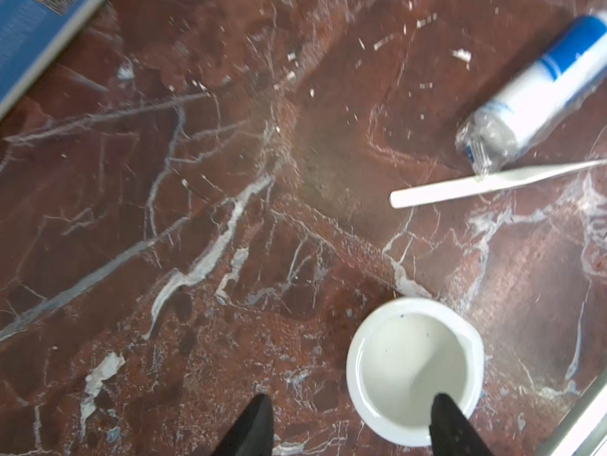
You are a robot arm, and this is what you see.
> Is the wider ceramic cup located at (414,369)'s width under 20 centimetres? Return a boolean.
True
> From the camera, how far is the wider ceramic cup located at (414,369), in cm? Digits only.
20.2
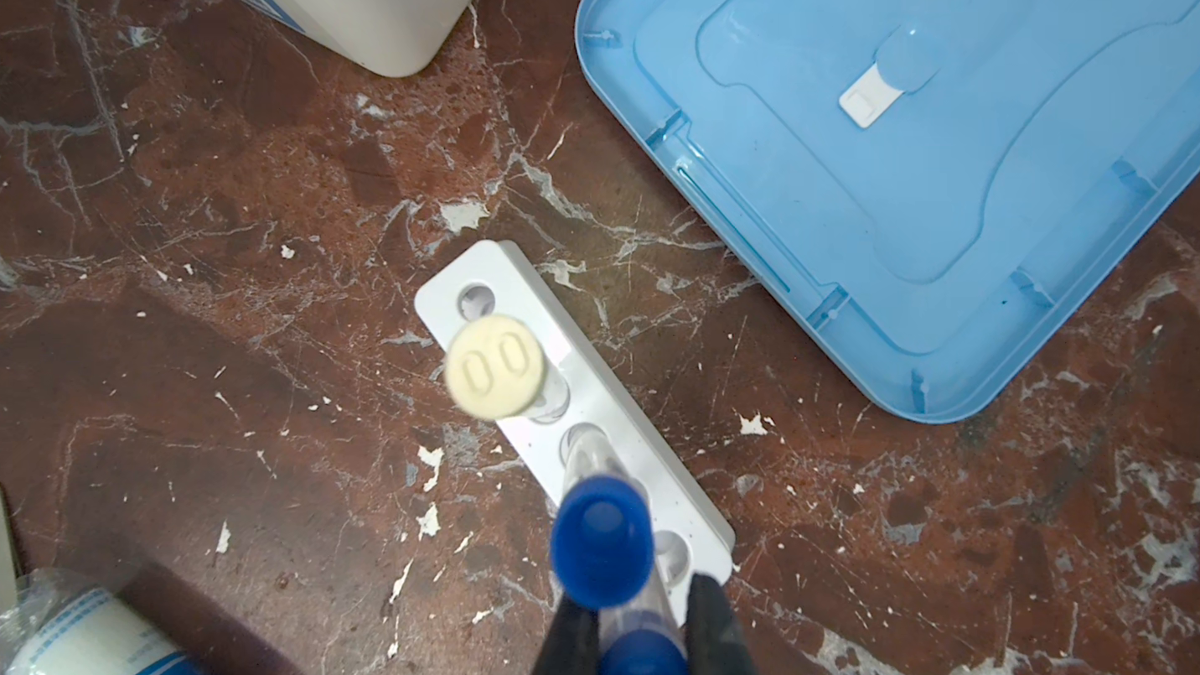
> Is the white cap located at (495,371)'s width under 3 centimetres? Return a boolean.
True
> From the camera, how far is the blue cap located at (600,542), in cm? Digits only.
8.3
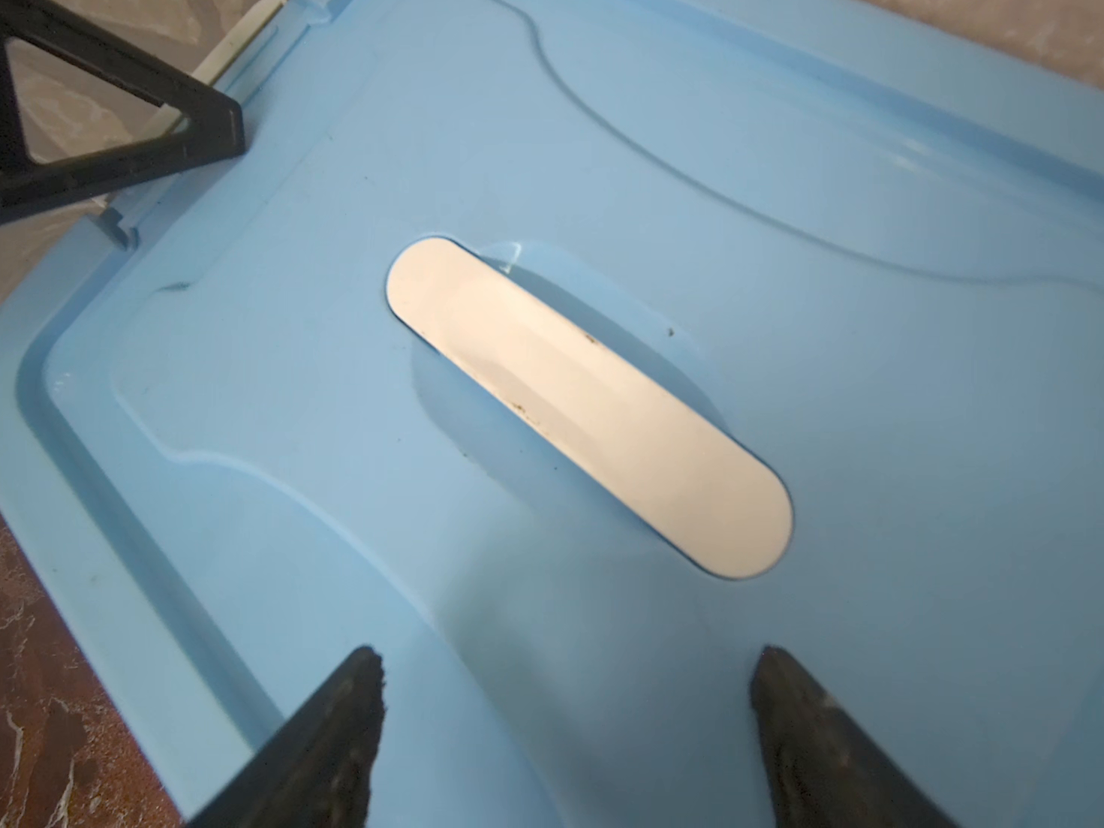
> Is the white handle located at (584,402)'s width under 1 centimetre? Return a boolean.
False
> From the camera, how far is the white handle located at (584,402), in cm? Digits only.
11.3
